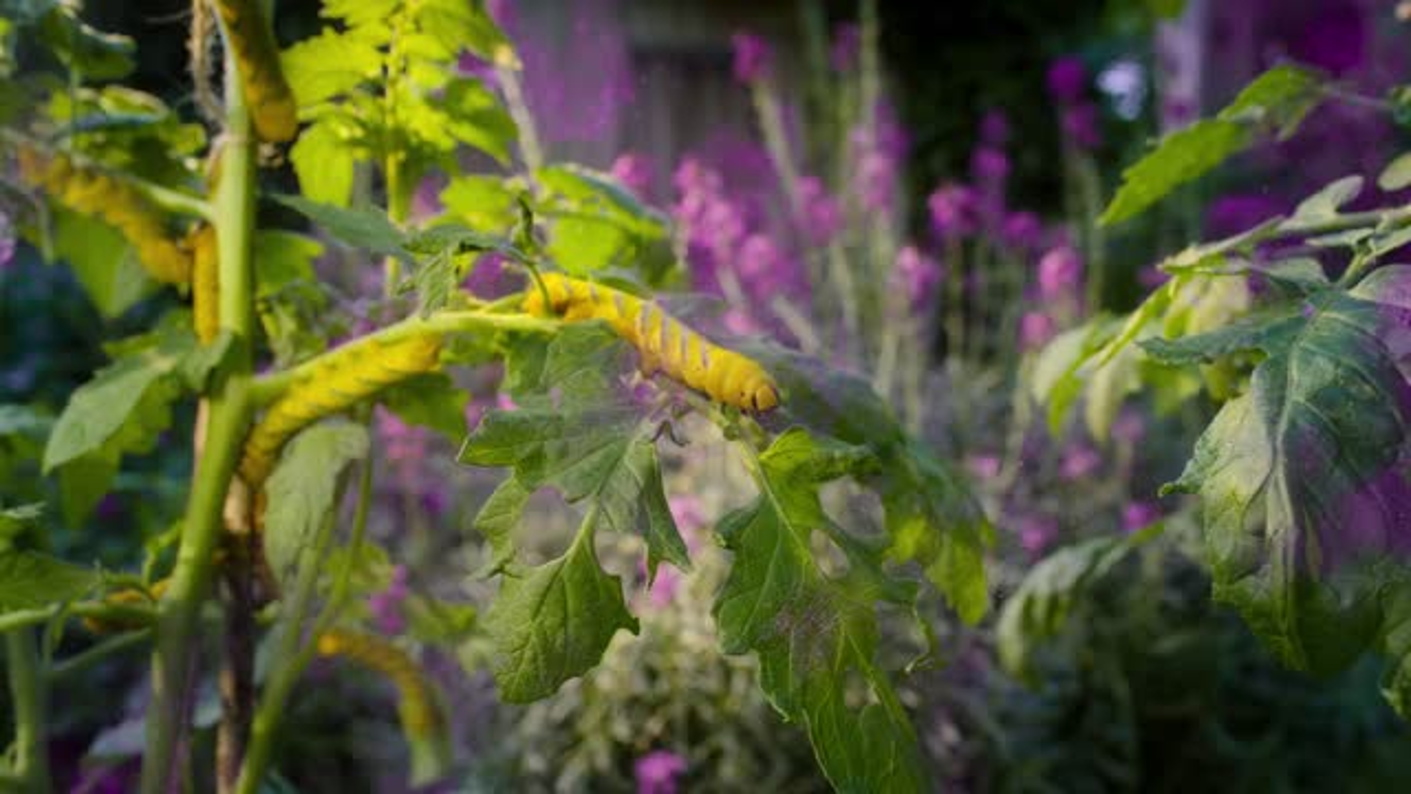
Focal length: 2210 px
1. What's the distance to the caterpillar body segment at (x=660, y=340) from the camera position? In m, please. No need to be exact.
about 0.57 m
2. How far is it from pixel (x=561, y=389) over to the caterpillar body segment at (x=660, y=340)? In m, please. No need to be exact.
about 0.03 m
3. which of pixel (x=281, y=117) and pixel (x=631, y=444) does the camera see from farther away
pixel (x=281, y=117)
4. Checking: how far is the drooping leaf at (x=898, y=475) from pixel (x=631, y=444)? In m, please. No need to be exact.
about 0.12 m
